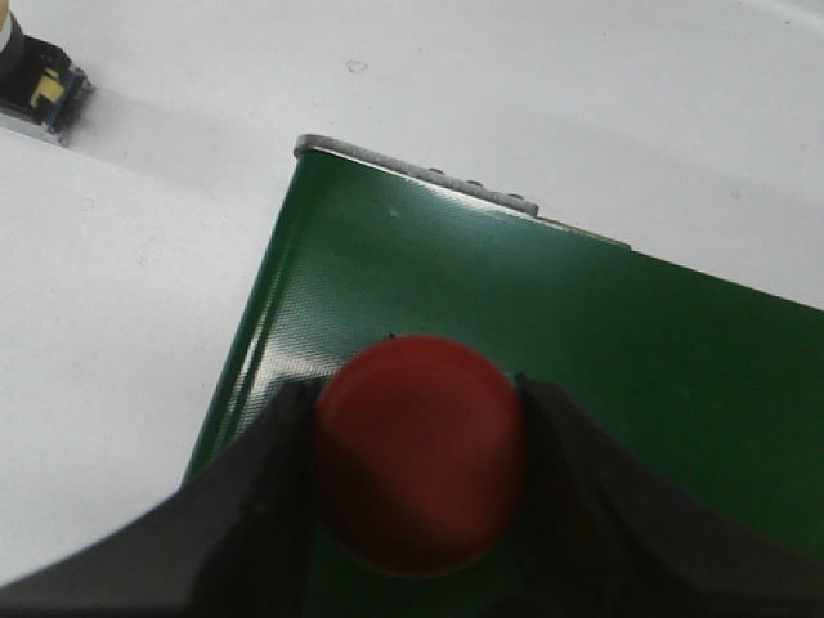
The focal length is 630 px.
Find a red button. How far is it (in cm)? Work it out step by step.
Location: (419, 428)
Opposite edges: (418, 336), (418, 576)
Size in the image = 576 − 336 = 240 px
Physical size ≈ 4.1 cm
Distance from the camera = focal length × physical size ÷ size in the image = 630 × 4.1 ÷ 240 = 10.8 cm
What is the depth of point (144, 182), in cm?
26.3
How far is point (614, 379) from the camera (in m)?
0.197
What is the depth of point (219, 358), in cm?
25.2
